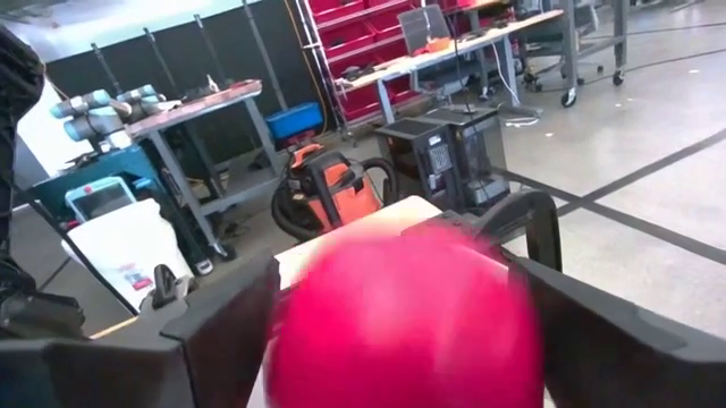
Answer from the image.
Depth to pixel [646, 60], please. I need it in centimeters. That's 336.8 centimeters.
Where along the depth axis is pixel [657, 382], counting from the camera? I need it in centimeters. It's about 6.0 centimeters away.
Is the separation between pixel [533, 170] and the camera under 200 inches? Yes
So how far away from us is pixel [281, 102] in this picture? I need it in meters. 3.805 meters from the camera.
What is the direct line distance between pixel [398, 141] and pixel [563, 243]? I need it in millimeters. My estimate is 932 millimeters.
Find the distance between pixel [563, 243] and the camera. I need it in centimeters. Close to 157.5 centimeters.
